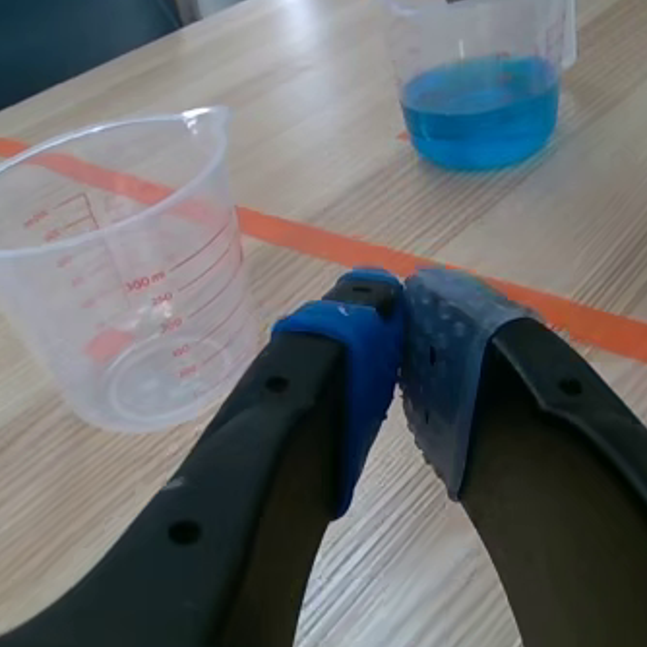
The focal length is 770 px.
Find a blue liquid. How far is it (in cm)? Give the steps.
Location: (479, 115)
Edges: (407, 126), (556, 101)
Size in pixels = √((556 − 407)² + (126 − 101)²) = 151 px
Physical size ≈ 7.2 cm
Distance from the camera = focal length × physical size ÷ size in pixels = 770 × 7.2 ÷ 151 = 36.7 cm
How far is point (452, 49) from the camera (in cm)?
33.7
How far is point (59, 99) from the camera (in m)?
0.632
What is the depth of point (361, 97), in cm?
49.5
